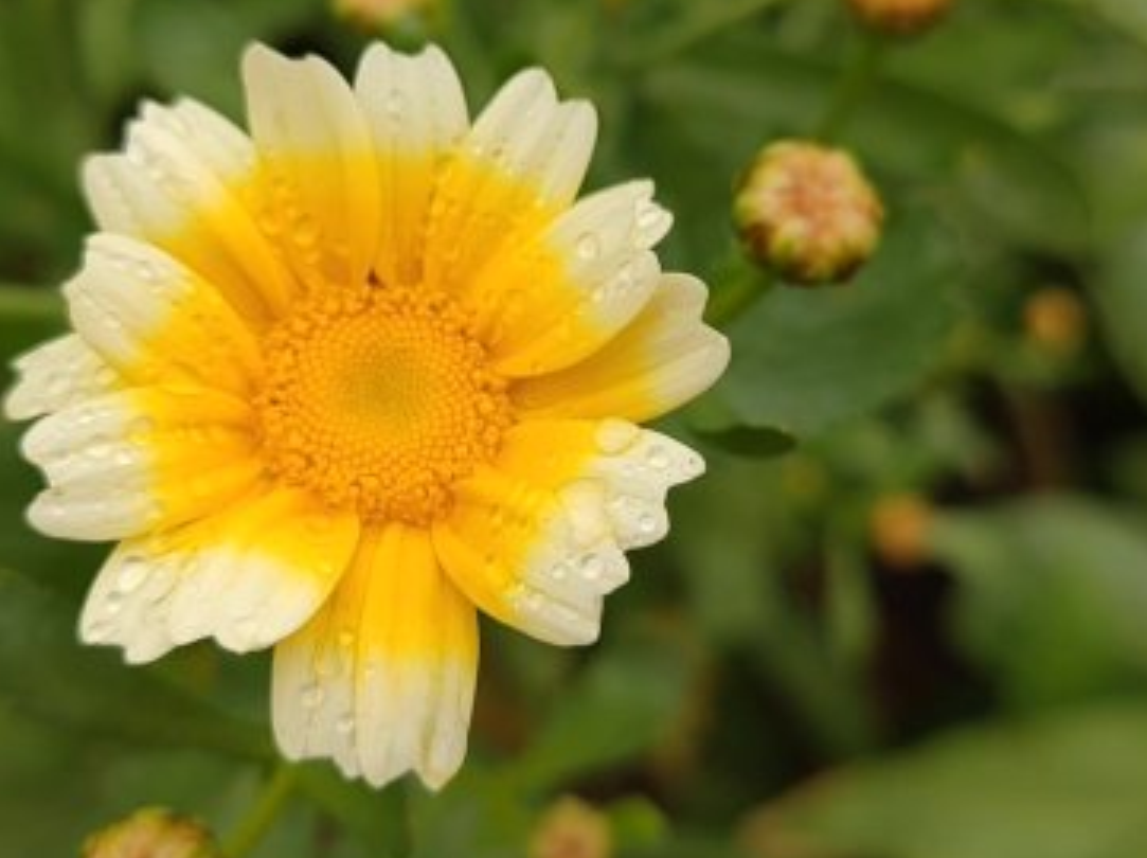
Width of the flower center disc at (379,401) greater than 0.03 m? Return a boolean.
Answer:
False
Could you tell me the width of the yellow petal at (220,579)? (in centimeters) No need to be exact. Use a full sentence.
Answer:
The true width of the yellow petal at (220,579) is 1 cm.
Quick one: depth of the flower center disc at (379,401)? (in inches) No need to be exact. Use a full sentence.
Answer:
The flower center disc at (379,401) appears at a camera distance of 11 in.
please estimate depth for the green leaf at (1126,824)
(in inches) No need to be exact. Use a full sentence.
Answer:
The camera is separated from the green leaf at (1126,824) by 18 in.
